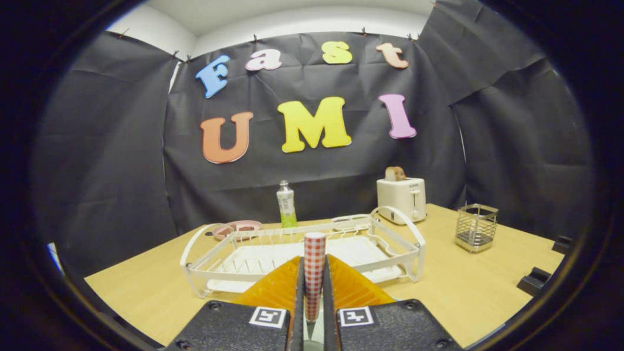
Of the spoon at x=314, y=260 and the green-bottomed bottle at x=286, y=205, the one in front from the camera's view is the spoon.
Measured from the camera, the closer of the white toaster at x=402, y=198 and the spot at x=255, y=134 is the white toaster at x=402, y=198.
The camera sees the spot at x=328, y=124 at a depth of 912 millimeters.
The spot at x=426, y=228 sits 488 millimeters from the camera.
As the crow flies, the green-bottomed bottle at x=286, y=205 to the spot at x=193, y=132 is 736 millimeters.
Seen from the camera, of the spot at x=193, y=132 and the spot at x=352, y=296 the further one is the spot at x=193, y=132.
